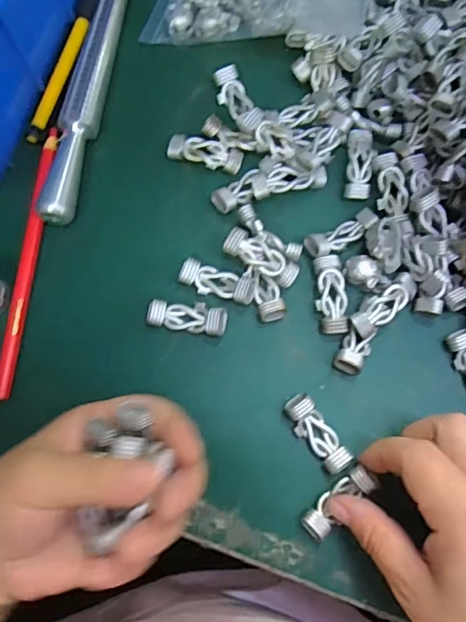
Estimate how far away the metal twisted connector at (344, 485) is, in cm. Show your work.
Opposite edges: (308, 533), (371, 472)
Physical size ≈ 4.6 cm
Size in the image = √((371 − 308)² + (533 − 472)²) = 88 px
Focal length ≈ 520 px
Depth = focal length × physical size / size in the image = 520 × 4.6 / 88 = 27.2 cm
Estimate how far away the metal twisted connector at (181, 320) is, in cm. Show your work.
Opposite edges: (146, 310), (227, 323)
Physical size ≈ 4.7 cm
Size in the image = √((227 − 146)² + (323 − 310)²) = 82 px
Depth = focal length × physical size / size in the image = 520 × 4.7 / 82 = 29.8 cm
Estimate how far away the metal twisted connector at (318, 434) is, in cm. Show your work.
Opposite edges: (291, 397), (344, 471)
Physical size ≈ 5.0 cm
Size in the image = √((344 − 291)² + (471 − 397)²) = 91 px
Depth = focal length × physical size / size in the image = 520 × 5.0 / 91 = 28.6 cm
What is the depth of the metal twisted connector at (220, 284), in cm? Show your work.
Opposite edges: (179, 272), (253, 288)
Physical size ≈ 4.5 cm
Size in the image = √((253 − 179)² + (288 − 272)²) = 76 px
Depth = focal length × physical size / size in the image = 520 × 4.5 / 76 = 30.8 cm
